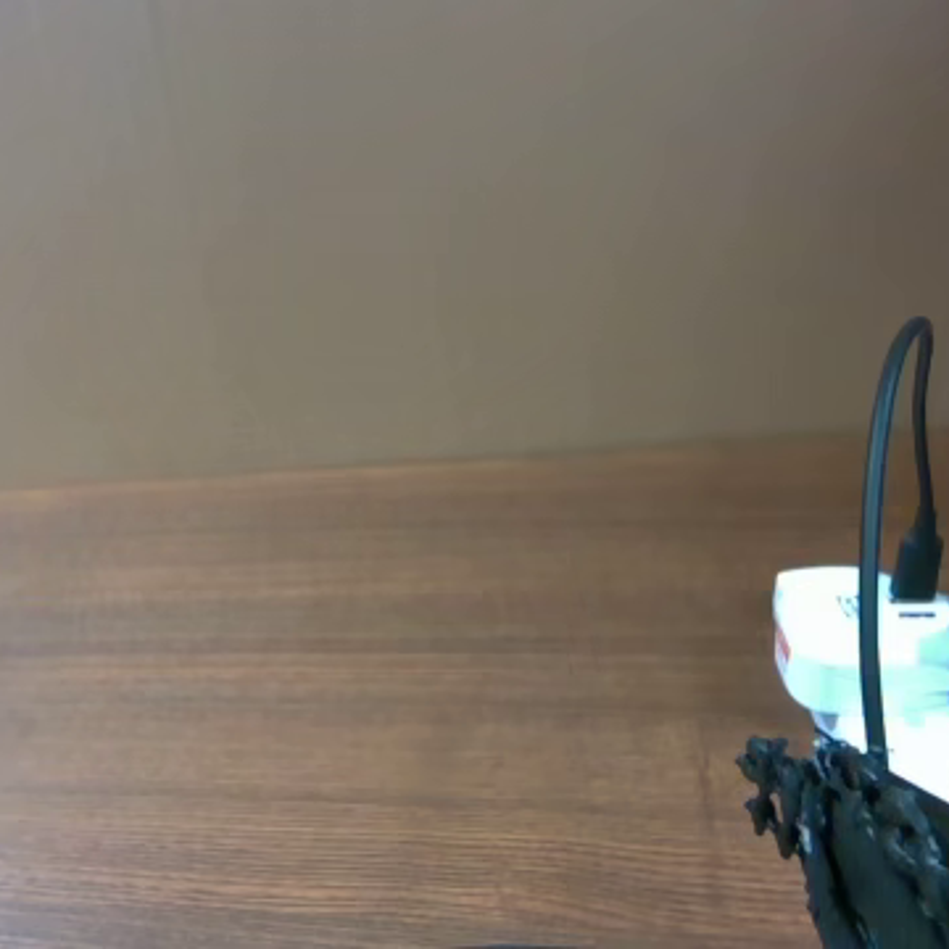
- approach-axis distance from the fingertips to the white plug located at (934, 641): 0.185 m.
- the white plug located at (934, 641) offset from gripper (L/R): 0.197 m right.
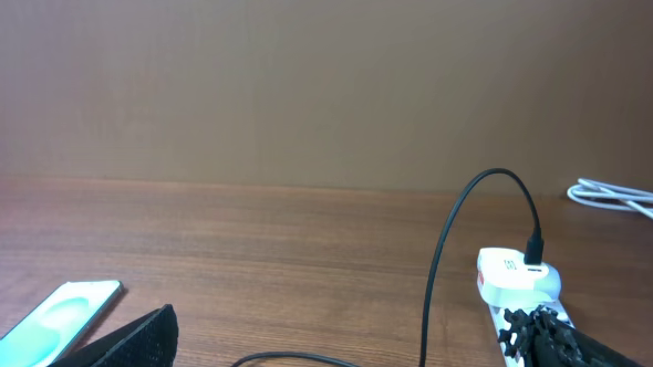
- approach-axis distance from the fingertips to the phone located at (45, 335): 0.165 m.
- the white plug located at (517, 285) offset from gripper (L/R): 0.149 m right.
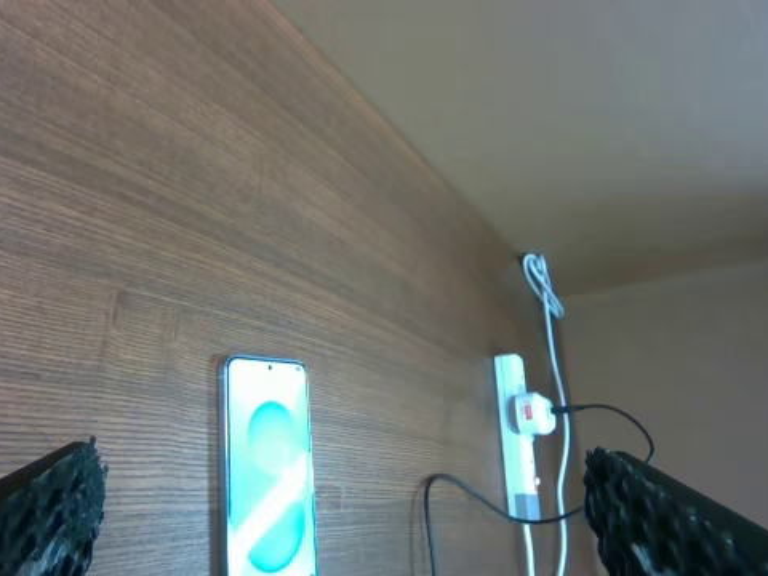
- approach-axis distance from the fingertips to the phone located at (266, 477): 0.149 m.
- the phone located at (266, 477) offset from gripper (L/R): 0.050 m left.
